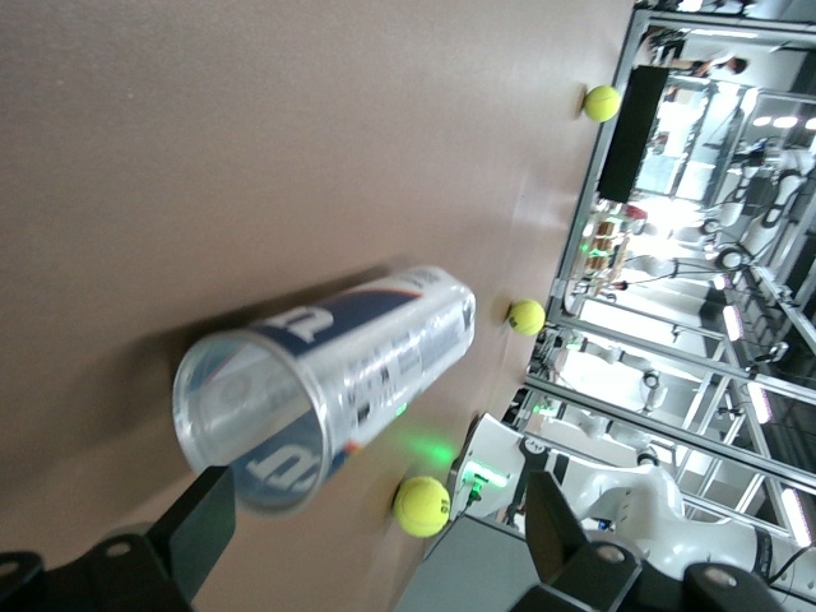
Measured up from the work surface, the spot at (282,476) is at 5 cm.
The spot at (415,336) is 6 cm above the work surface.
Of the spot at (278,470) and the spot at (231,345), the spot at (278,470) is higher.
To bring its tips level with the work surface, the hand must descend 10 cm.
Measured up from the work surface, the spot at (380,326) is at 5 cm.
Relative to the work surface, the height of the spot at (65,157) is 0 cm.
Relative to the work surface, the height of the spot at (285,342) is 4 cm.
